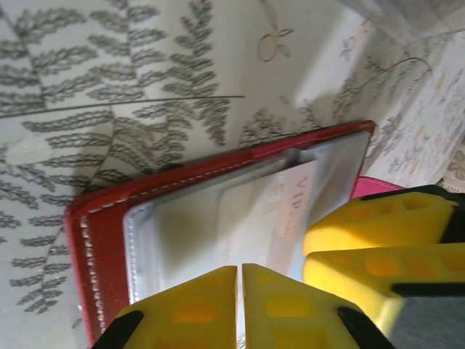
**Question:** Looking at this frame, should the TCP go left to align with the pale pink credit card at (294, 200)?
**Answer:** Nope

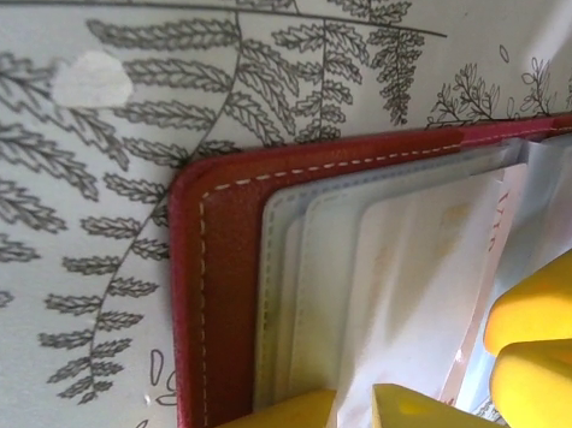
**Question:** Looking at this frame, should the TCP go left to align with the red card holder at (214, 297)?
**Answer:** Yep

